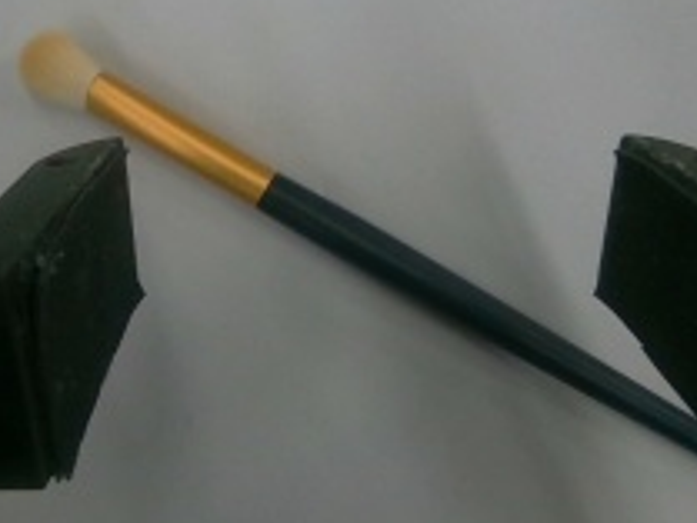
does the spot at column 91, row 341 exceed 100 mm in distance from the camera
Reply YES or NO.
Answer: NO
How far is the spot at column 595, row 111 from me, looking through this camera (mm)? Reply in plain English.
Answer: The depth of the spot at column 595, row 111 is 133 mm.
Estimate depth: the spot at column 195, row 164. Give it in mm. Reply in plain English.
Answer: From the lens, the spot at column 195, row 164 is about 125 mm away.
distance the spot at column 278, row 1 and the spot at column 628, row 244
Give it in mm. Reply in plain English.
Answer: The spot at column 628, row 244 lies at a distance from the spot at column 278, row 1 of about 74 mm.
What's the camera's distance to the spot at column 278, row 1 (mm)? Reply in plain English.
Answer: Along the camera's viewing axis, the spot at column 278, row 1 is 128 mm out.
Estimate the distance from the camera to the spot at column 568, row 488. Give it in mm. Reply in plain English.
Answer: Seen from the camera, the spot at column 568, row 488 lies at a depth of 138 mm.
